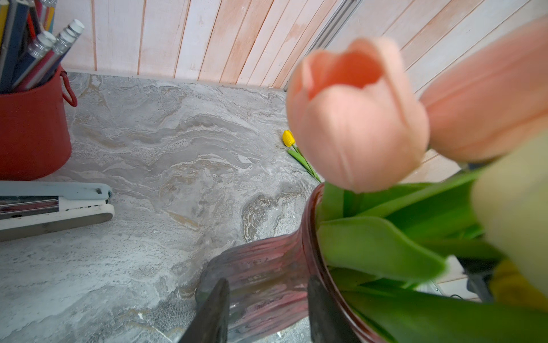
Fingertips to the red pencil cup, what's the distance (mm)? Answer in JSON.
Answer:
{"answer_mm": 270}
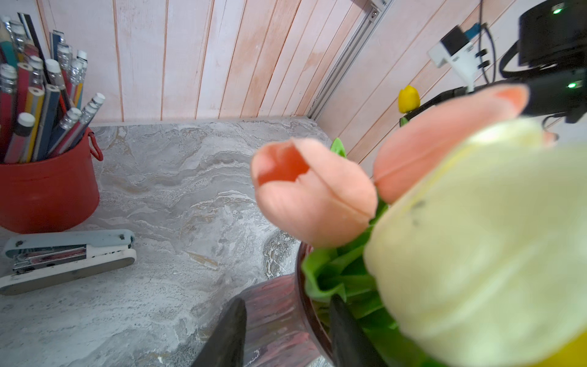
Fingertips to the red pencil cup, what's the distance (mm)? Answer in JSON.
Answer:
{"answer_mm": 270}
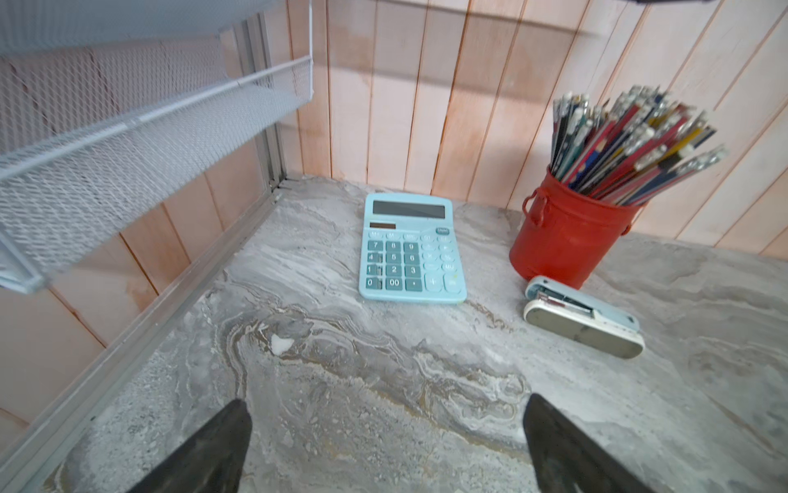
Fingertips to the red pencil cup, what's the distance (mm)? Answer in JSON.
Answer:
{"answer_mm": 271}
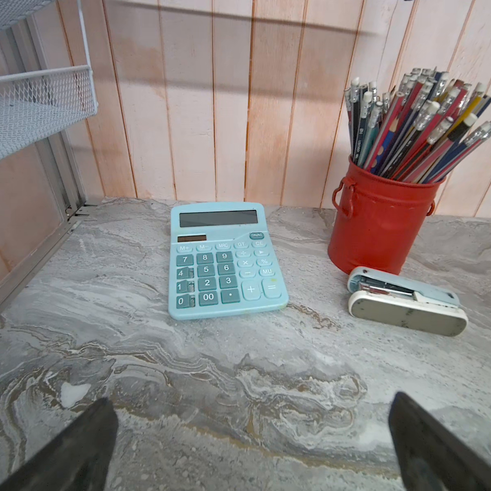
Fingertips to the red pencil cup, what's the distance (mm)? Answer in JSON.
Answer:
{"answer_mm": 235}
